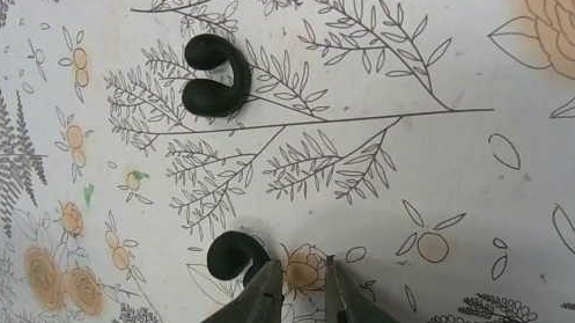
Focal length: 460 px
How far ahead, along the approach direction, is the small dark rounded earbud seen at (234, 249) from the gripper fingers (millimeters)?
Approximately 14 millimeters.
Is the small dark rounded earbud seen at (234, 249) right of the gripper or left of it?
Left!
